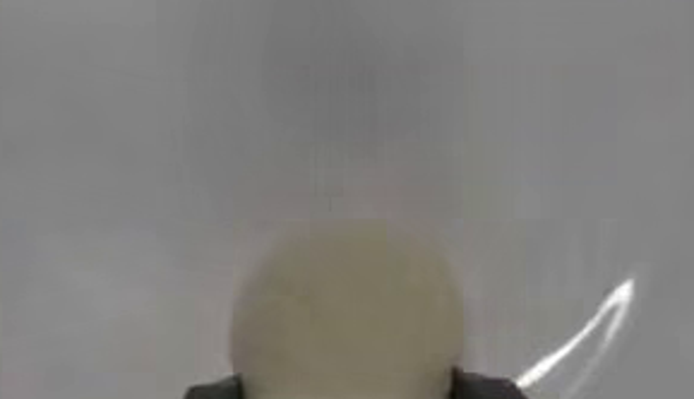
- Okay, the plate at x=25, y=118 versus the surface at x=615, y=246: which one's closer to the camera?
- The plate at x=25, y=118
- Okay, the surface at x=128, y=335 versus the surface at x=692, y=193: which one's closer to the camera?
- The surface at x=128, y=335
- Okay, the surface at x=73, y=246 versus the surface at x=647, y=217: which one's closer to the camera?
- The surface at x=73, y=246
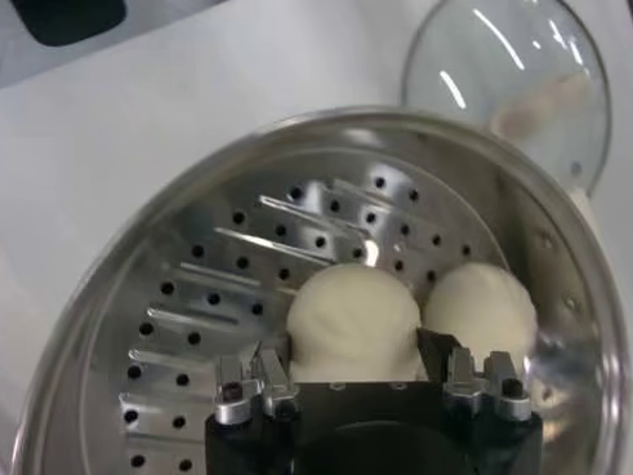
- Okay, the surface at x=560, y=72 versus the perforated tray at x=206, y=297: which one's closer to the camera?
- The perforated tray at x=206, y=297
- Okay, the surface at x=277, y=23 versus the surface at x=355, y=347: which one's closer to the camera?
- The surface at x=355, y=347
- Okay, the surface at x=564, y=127 versus the baozi at x=355, y=323: which one's closer to the camera?
- The baozi at x=355, y=323
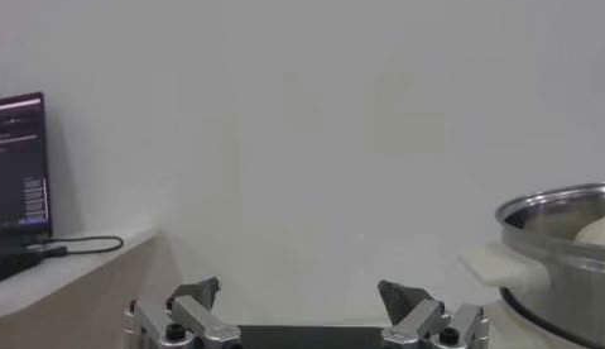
- Okay, the surface at x=137, y=191 versus the surface at x=558, y=262: which one's closer to the camera?
- The surface at x=558, y=262
